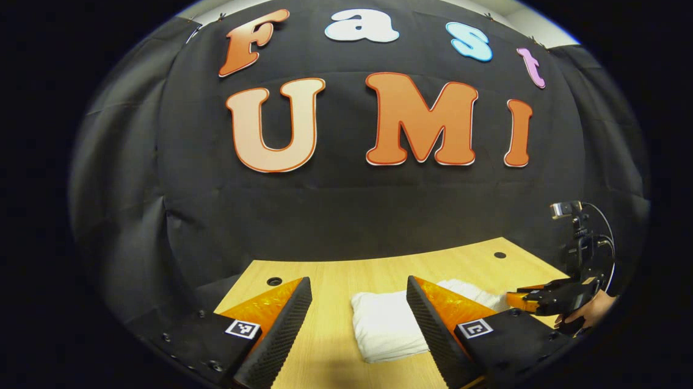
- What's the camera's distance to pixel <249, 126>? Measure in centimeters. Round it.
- 42 centimeters
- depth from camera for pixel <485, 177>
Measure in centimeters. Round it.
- 51 centimeters
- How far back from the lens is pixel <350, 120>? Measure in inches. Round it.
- 17 inches
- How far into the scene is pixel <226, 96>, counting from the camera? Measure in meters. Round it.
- 0.38 meters
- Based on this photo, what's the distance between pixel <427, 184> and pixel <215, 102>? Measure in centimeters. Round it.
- 65 centimeters
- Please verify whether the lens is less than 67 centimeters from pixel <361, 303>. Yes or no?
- yes
